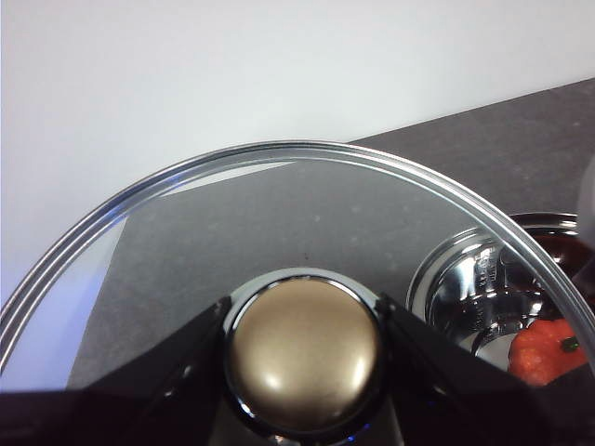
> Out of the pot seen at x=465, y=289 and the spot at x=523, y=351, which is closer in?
The spot at x=523, y=351, by the look of it.
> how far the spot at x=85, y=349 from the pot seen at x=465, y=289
My estimate is 51.9 centimetres.
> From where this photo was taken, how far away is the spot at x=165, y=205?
It's about 84.5 centimetres away.
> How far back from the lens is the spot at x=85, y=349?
Looks like 60.6 centimetres.
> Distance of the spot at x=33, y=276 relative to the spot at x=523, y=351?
35.4 centimetres
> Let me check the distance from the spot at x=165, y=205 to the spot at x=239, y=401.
About 79.4 centimetres apart.
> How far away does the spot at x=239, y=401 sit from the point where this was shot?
Roughly 9.9 centimetres from the viewpoint.
